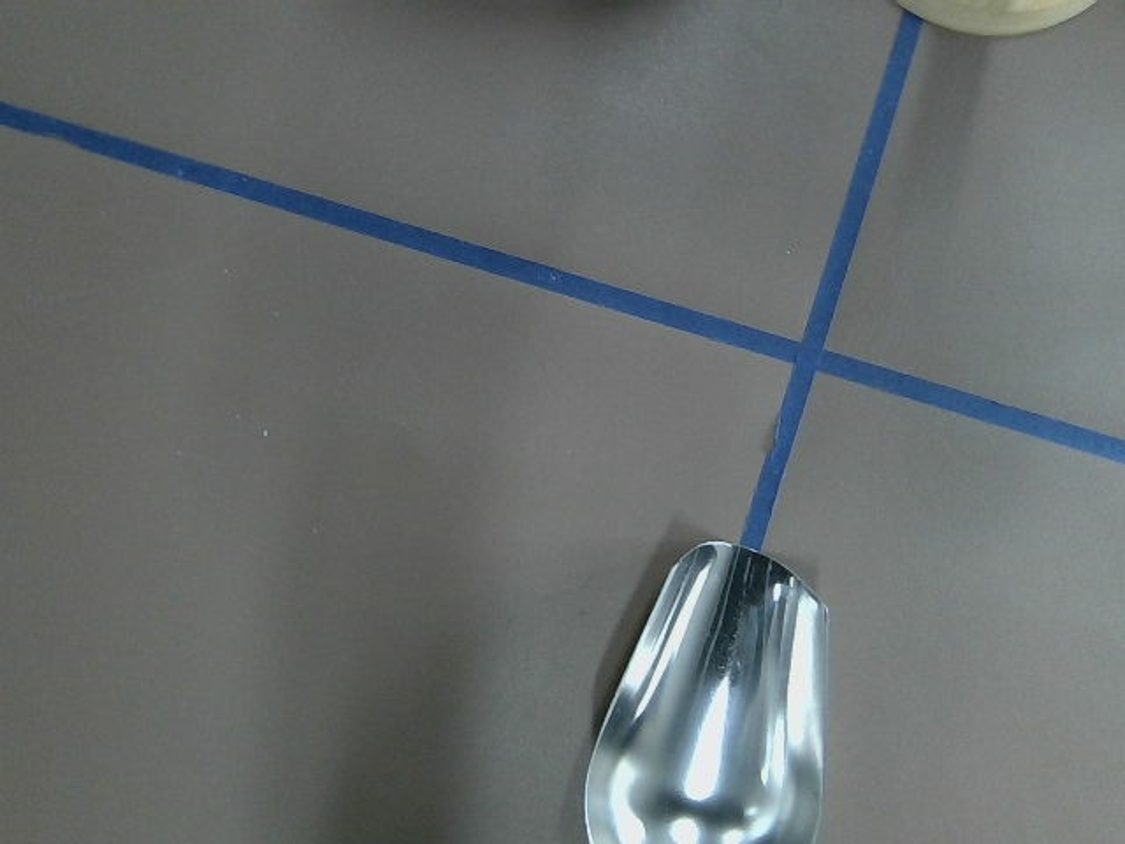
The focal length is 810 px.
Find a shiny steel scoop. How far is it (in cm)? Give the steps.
Position in the image: (709, 751)
Edges: (618, 691), (824, 697)
Apparent size = √((824 - 618)² + (697 - 691)²) = 206 px
Physical size ≈ 8.9 cm
Distance from the camera = focal length × physical size / apparent size = 810 × 8.9 / 206 = 35.0 cm
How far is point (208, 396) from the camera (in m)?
0.357
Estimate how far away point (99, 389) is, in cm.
35.5
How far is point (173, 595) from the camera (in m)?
0.358
